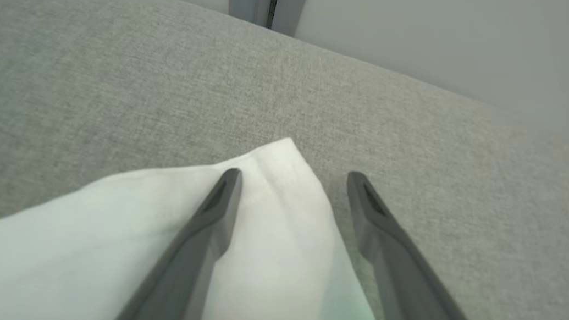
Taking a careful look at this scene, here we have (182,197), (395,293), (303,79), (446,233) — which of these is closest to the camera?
(395,293)

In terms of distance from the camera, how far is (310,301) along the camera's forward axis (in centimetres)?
8.7

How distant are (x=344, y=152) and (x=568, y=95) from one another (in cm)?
54.4

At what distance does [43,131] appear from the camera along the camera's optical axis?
0.094 meters

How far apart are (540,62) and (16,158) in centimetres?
57.5

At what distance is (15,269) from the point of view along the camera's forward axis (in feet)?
0.240

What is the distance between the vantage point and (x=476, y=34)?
0.371 m

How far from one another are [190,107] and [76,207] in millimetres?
53

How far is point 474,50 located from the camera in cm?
39.1

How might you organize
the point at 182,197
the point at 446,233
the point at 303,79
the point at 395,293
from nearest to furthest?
the point at 395,293, the point at 182,197, the point at 446,233, the point at 303,79

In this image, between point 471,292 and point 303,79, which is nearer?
point 471,292

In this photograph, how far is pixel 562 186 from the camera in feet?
0.488

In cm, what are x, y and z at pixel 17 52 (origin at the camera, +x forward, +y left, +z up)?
(10.6, 10.6, 4.3)

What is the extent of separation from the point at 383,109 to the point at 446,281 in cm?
8.6

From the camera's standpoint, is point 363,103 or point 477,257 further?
point 363,103

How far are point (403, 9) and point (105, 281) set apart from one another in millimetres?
438

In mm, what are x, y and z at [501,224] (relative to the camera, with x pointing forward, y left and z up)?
(122, -103, -31)

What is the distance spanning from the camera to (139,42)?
12.4cm

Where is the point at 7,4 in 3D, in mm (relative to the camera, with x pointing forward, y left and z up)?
(118, 124, 69)

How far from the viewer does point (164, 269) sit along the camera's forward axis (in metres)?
0.065

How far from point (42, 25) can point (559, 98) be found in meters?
0.647

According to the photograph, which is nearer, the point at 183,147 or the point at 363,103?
the point at 183,147

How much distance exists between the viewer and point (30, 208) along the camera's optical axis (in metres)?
0.082
